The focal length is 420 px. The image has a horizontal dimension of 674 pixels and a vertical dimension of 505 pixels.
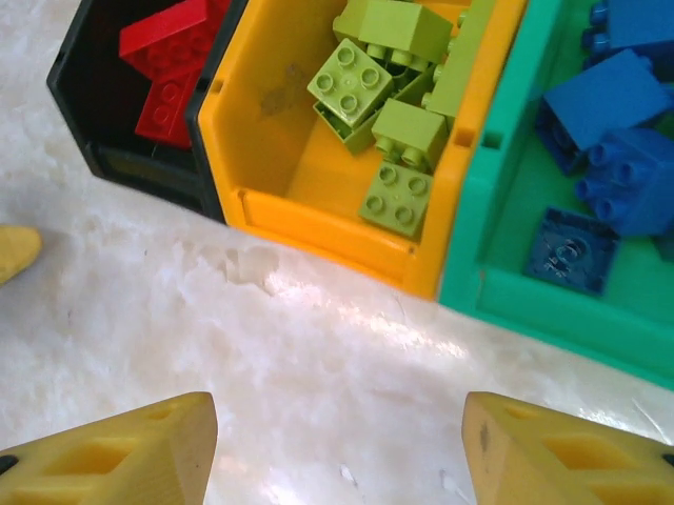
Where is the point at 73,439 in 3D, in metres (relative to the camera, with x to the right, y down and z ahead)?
(-0.044, 0.031, 0.069)

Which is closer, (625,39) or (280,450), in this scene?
(625,39)

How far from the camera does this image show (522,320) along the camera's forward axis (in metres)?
0.166

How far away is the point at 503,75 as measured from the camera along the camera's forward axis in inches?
5.59

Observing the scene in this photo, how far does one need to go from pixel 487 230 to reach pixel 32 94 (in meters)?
0.419

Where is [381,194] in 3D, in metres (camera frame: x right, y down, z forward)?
(0.023, -0.032, 0.211)

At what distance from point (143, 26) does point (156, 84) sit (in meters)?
0.038

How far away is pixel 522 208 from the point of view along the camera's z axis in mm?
204

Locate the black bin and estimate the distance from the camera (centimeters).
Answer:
[137, 167], 25.1 centimeters

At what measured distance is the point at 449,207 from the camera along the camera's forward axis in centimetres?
14.9

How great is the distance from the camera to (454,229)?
15.3cm

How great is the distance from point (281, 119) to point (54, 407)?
0.849ft

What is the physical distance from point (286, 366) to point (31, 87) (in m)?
0.359

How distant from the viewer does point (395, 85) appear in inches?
8.43

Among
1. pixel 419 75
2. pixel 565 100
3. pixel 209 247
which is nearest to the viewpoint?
pixel 565 100

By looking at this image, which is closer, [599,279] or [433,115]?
[599,279]

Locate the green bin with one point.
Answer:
(494, 262)

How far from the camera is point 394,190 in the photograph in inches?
8.25

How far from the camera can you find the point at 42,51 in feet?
1.243
